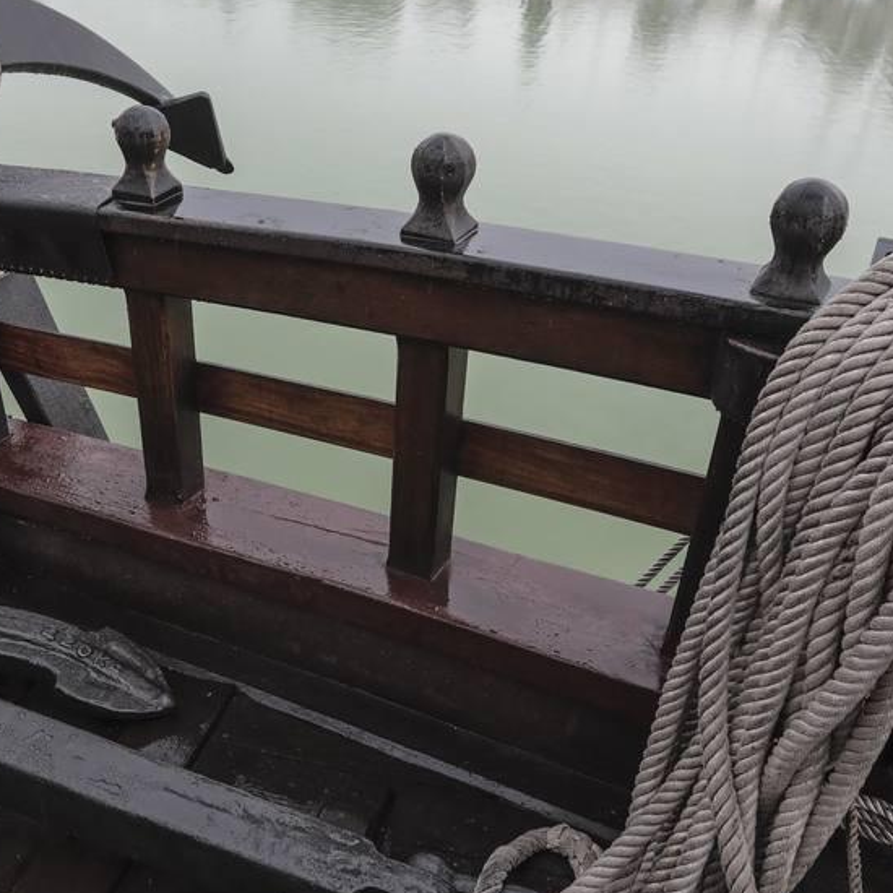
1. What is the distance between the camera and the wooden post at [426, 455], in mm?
1881 mm
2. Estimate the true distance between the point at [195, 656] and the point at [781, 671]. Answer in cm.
111.4 cm
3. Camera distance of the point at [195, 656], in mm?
2129 mm
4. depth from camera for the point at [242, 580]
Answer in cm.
205.8 cm
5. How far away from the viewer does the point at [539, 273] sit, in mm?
1602 mm
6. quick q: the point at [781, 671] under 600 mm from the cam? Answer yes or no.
no
